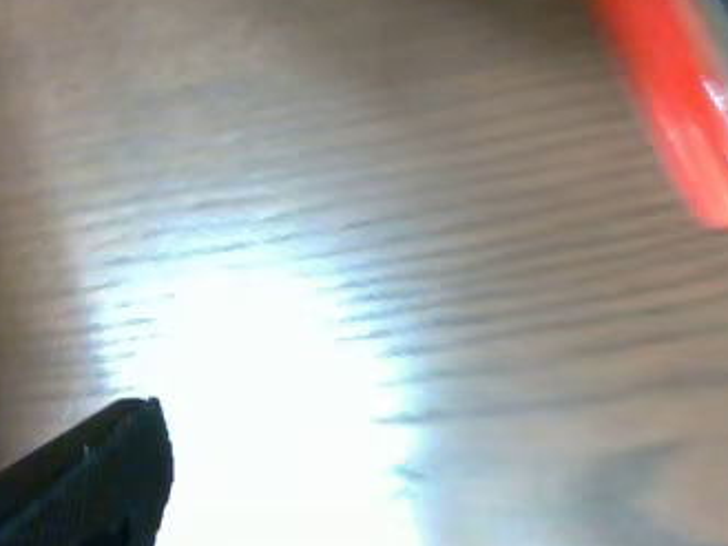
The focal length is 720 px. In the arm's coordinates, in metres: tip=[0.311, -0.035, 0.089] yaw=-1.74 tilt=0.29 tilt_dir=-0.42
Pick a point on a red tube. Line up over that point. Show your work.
Red tube: at (673, 3)
Spot straight below the gripper: (408, 261)
Error right in the picture ~ 0.060 m
Error up in the picture ~ 0.066 m
Picture right, in the arm's axes = (cos(yaw), sin(yaw)) = (cos(-1.74), sin(-1.74)) = (-0.168, -0.986)
Picture up, in the arm's axes = (-sin(yaw), cos(yaw)) = (0.986, -0.168)
Move = error right * picture right + error up * picture up = 0.060 * (-0.168, -0.986) + 0.066 * (0.986, -0.168) = (0.055, -0.070) m
New position = tip + move = (0.311, -0.035) + (0.055, -0.070) = (0.366, -0.105) m
Distance to move = sqrt(0.055**2 + (-0.070)**2) = 0.089 m
Lined up before moving (within 0.02 m)? 0.089 >= 0.02, so no
